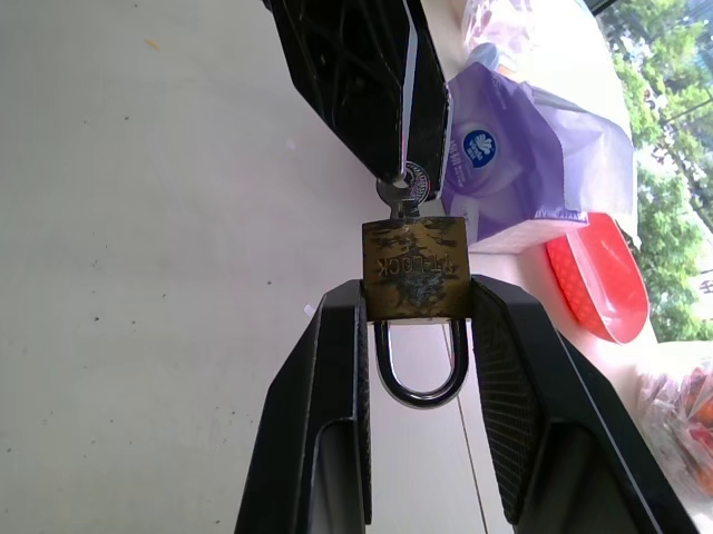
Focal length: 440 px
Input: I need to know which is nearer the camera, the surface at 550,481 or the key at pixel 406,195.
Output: the surface at 550,481
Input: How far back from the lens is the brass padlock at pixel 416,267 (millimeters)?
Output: 99 mm
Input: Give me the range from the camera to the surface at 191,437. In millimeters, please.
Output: 171 mm
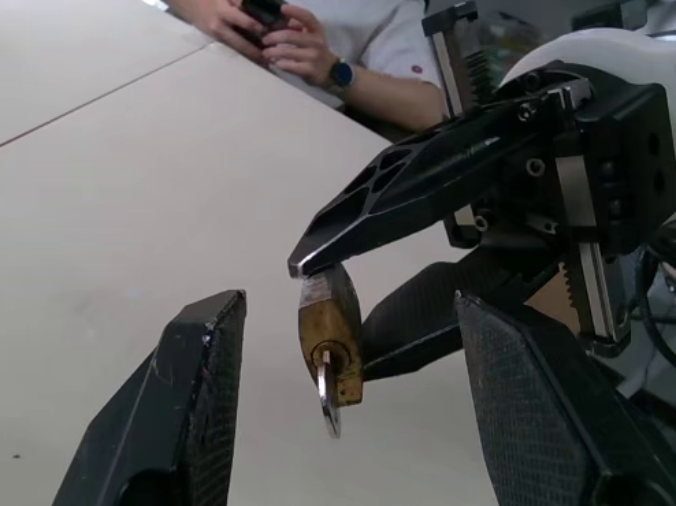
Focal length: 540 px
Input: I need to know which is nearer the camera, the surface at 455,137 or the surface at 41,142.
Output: the surface at 455,137
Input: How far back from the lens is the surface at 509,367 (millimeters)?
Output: 79 mm
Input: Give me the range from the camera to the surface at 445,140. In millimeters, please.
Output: 131 mm
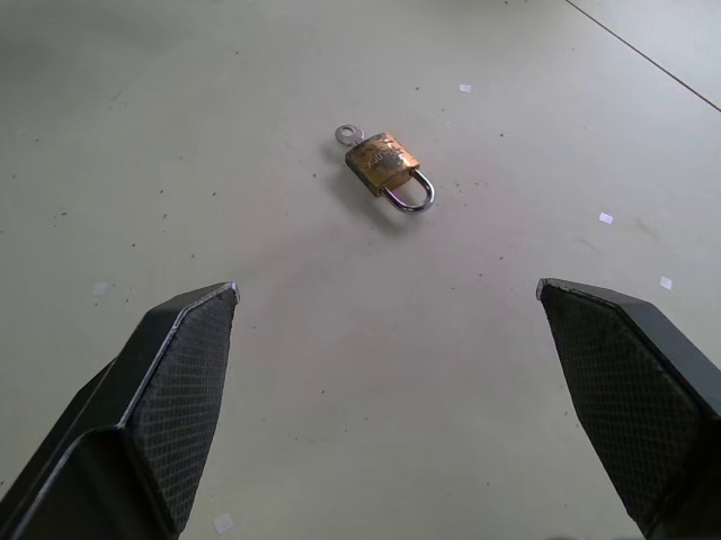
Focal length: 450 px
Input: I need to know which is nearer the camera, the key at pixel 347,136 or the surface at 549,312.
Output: the surface at 549,312
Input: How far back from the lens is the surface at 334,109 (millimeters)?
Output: 222 mm
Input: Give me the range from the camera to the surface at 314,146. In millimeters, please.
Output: 211 mm
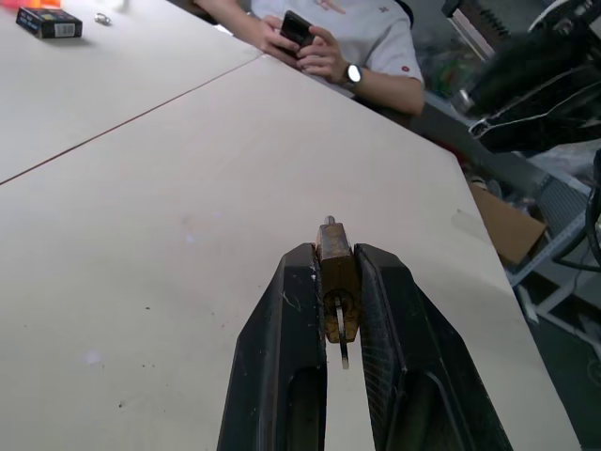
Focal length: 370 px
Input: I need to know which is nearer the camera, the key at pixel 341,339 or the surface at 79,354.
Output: the key at pixel 341,339
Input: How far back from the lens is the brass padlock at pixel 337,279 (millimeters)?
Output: 89 mm
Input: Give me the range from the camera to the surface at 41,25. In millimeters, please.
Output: 347 mm
